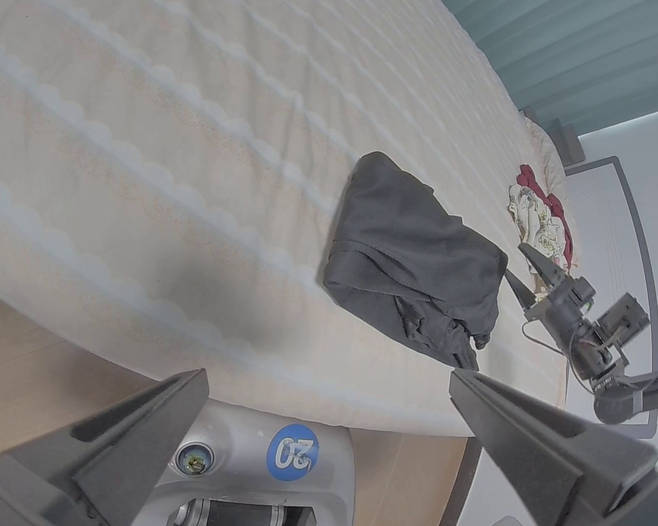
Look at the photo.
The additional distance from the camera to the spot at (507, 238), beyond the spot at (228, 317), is 37.0 cm.
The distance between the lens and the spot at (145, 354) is 15.4 cm.
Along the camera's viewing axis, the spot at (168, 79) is 16.8 cm out.
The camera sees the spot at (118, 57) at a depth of 14.2 cm.
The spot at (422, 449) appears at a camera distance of 93.6 cm.
